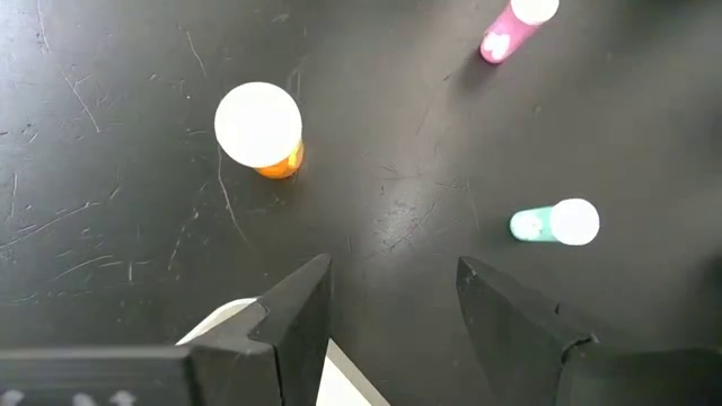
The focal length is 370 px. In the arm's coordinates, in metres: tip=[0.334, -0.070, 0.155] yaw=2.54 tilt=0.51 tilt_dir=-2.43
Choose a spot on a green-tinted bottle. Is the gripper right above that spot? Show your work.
Green-tinted bottle: at (555, 221)
Going straight down, the gripper lands at: (350, 264)
Gap right in the picture ≈ 0.110 m
Gap up in the picture ≈ 0.023 m
Picture right, in the arm's axes = (cos(yaw), sin(yaw)) = (cos(2.54), sin(2.54)) = (-0.824, 0.566)
Picture up, in the arm's axes = (-sin(yaw), cos(yaw)) = (-0.566, -0.824)
Move = gap right · picture right + gap up · picture up = 0.110 · (-0.824, 0.566) + 0.023 · (-0.566, -0.824) = (-0.104, 0.043) m
New position = tip + move = (0.334, -0.070) + (-0.104, 0.043) = (0.230, -0.027) m
Distance to move = √((-0.104)² + 0.043²) = 0.113 m
Lined up (within 0.02 m)? 0.113 ≥ 0.02, so no
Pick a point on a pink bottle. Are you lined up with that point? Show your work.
Pink bottle: at (513, 27)
Going straight down, the gripper lands at: (350, 264)
Gap right in the picture ≈ 0.098 m
Gap up in the picture ≈ 0.147 m
Picture right, in the arm's axes = (cos(yaw), sin(yaw)) = (cos(2.54), sin(2.54)) = (-0.824, 0.566)
Picture up, in the arm's axes = (-sin(yaw), cos(yaw)) = (-0.566, -0.824)
Move = gap right · picture right + gap up · picture up = 0.098 · (-0.824, 0.566) + 0.147 · (-0.566, -0.824) = (-0.164, -0.066) m
New position = tip + move = (0.334, -0.070) + (-0.164, -0.066) = (0.170, -0.136) m
Distance to move = √((-0.164)² + (-0.066)²) = 0.177 m
Lined up (within 0.02 m)? 0.177 ≥ 0.02, so no
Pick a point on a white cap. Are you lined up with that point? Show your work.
White cap: at (258, 128)
Going straight down, the gripper lands at: (350, 264)
Gap right in the picture ≈ -0.052 m
Gap up in the picture ≈ 0.067 m
Picture right, in the arm's axes = (cos(yaw), sin(yaw)) = (cos(2.54), sin(2.54)) = (-0.824, 0.566)
Picture up, in the arm's axes = (-sin(yaw), cos(yaw)) = (-0.566, -0.824)
Move = gap right · picture right + gap up · picture up = -0.052 · (-0.824, 0.566) + 0.067 · (-0.566, -0.824) = (0.005, -0.085) m
New position = tip + move = (0.334, -0.070) + (0.005, -0.085) = (0.339, -0.155) m
Distance to move = √(0.005² + (-0.085)²) = 0.085 m
Lined up (within 0.02 m)? 0.085 ≥ 0.02, so no
